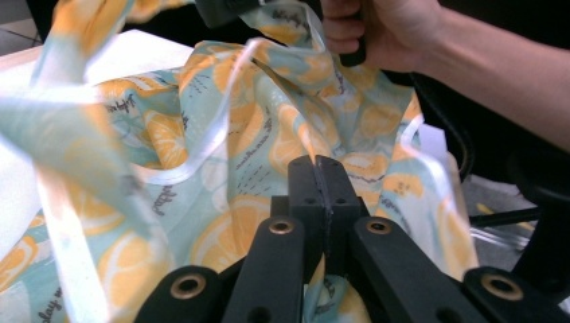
Less than 4 in between the lens and point (555, 76)? Reply YES or NO.
NO
Less than 2 in between the lens and point (295, 250)? Reply YES or NO.
NO
Less than 14 in between the lens and point (334, 38)? Reply YES or NO.
YES
Less than 4.7 in between the lens and point (441, 27)? Reply YES or NO.
NO
Less than 7.3 in between the lens and point (319, 194)? Reply YES or NO.
YES
